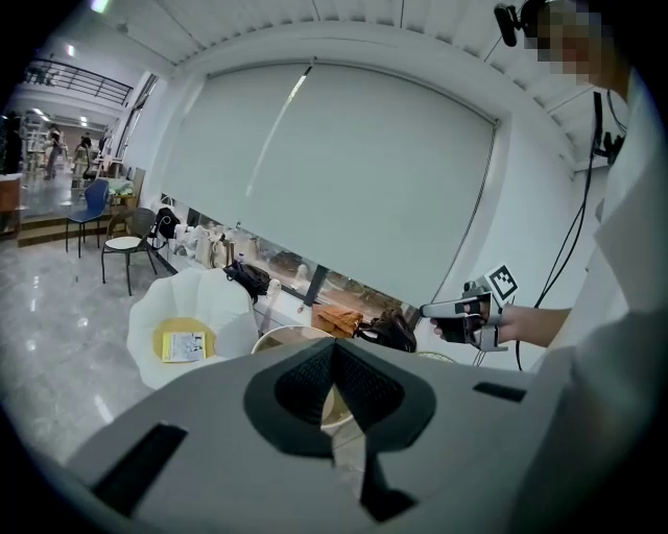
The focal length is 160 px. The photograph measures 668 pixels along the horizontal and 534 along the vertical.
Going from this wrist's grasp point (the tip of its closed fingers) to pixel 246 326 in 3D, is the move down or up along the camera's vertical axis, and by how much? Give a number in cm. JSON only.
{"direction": "down", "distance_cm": 30.4}

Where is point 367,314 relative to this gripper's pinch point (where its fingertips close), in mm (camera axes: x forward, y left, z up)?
(1417, -332, -457)

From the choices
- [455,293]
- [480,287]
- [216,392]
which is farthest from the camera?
[455,293]

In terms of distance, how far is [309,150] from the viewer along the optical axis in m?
1.038

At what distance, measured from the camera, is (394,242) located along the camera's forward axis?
3.519 ft

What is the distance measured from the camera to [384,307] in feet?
5.083

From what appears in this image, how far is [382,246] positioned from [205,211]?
1708mm

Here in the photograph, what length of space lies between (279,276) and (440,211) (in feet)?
5.245

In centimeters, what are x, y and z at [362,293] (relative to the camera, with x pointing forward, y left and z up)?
(158.9, -29.3, -30.6)

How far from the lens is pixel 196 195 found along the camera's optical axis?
127.4cm

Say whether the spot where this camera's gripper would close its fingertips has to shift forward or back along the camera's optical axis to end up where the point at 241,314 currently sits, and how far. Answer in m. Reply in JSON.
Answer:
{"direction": "forward", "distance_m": 0.714}

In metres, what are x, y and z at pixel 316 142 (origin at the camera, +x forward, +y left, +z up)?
(1.018, 0.132, 0.925)

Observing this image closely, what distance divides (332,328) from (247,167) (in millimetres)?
1489

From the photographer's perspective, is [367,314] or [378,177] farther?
[367,314]

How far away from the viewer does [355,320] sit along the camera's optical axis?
1.157 meters

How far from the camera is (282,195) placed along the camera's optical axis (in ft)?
3.728

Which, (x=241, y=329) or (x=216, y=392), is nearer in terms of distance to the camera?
(x=216, y=392)

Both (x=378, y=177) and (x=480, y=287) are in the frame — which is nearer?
(x=480, y=287)

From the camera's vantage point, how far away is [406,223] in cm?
103.5

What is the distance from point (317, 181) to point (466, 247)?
1204 millimetres

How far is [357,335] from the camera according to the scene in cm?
118.3

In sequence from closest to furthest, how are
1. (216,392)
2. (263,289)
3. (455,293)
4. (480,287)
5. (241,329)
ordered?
(216,392) < (480,287) < (241,329) < (455,293) < (263,289)

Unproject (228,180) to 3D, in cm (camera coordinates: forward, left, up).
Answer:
(118.7, 97.3, 76.4)

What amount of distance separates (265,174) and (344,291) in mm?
1307

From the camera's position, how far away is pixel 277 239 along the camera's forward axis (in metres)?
1.210

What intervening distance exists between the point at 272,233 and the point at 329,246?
0.474 m

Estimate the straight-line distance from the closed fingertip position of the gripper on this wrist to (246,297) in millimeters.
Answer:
961
